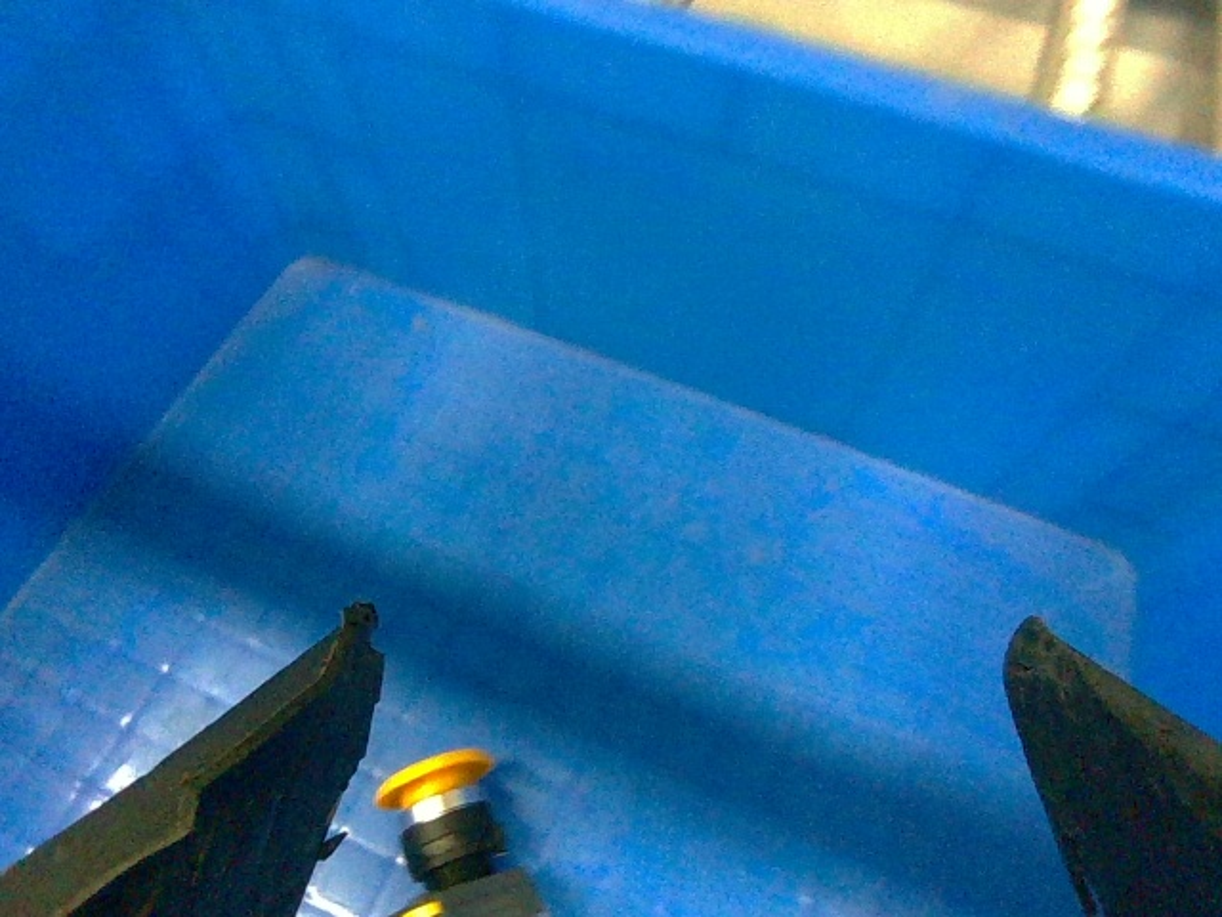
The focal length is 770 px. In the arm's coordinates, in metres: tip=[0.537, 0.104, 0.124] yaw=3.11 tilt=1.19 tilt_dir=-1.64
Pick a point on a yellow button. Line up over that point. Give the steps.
Yellow button: at (443, 812)
Where the gripper would land: (603, 899)
Offset right in the image ≈ -0.051 m
Offset up in the image ≈ 0.016 m
Image right, in the arm's axes = (cos(yaw), sin(yaw)) = (cos(3.11), sin(3.11)) = (-1.000, 0.032)
Image up, in the arm's axes = (-sin(yaw), cos(yaw)) = (-0.032, -1.000)
Move = offset right × image right + offset up × image up = -0.051 × (-1.000, 0.032) + 0.016 × (-0.032, -1.000) = (0.050, -0.018) m
New position = tip + move = (0.537, 0.104) + (0.050, -0.018) = (0.587, 0.086) m
Length of the move = √(0.050² + (-0.018)²) = 0.053 m
Lined up to begin with (within 0.02 m)? 0.053 ≥ 0.02, so no
